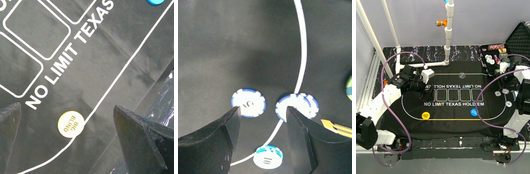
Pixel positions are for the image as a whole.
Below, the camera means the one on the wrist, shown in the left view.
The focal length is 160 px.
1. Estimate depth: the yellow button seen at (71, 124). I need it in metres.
0.294 metres
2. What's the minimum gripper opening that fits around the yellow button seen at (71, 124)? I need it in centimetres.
5.3 centimetres
